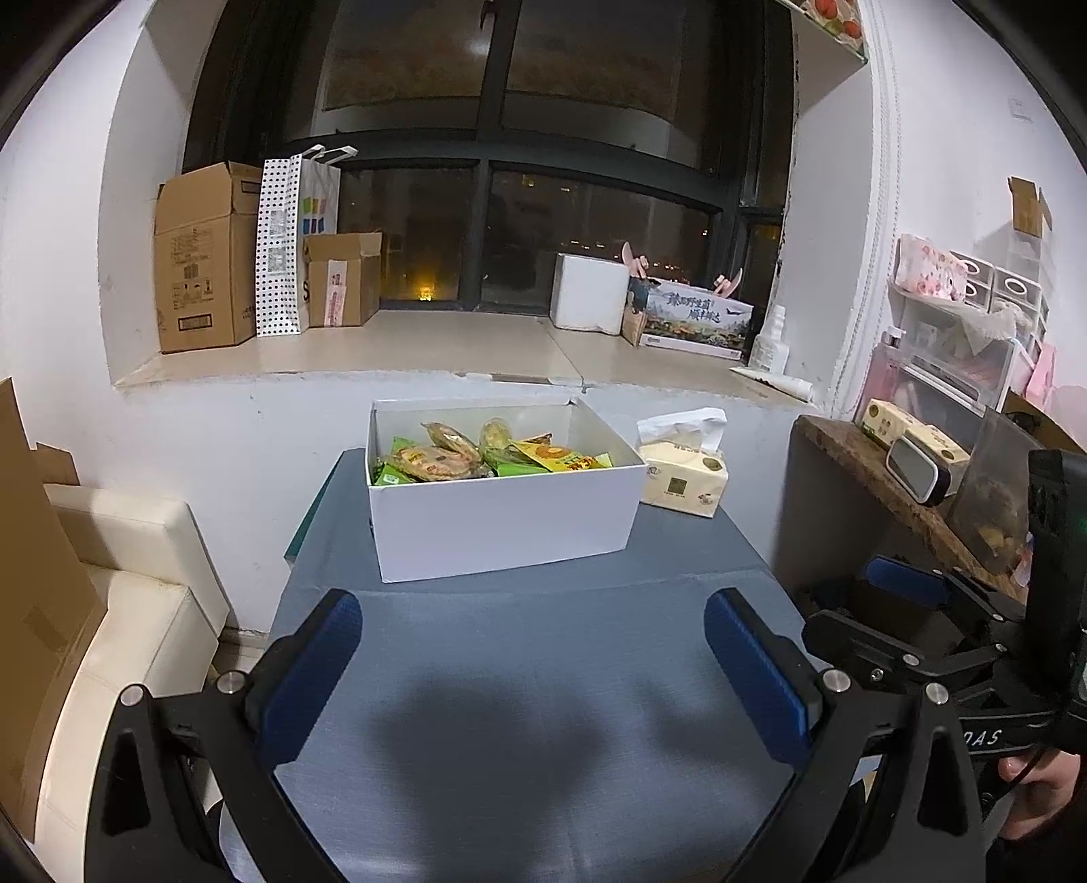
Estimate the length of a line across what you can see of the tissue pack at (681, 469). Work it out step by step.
Physical size ~ 9.1 cm
Opposite edges: (673, 509), (687, 447)
Size in pixels = sqrt((687 - 673)**2 + (509 - 447)**2) = 64 px
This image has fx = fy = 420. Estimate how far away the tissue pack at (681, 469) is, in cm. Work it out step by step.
Distance from the camera = focal length * physical size / size in pixels = 420 * 9.1 / 64 = 59.7 cm
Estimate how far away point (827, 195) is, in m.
0.612
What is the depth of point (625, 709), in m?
0.311
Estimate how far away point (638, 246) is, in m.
1.050
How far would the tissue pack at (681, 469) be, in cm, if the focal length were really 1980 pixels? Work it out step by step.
Distance from the camera = focal length * physical size / size in pixels = 1980 * 9.1 / 64 = 281.5 cm
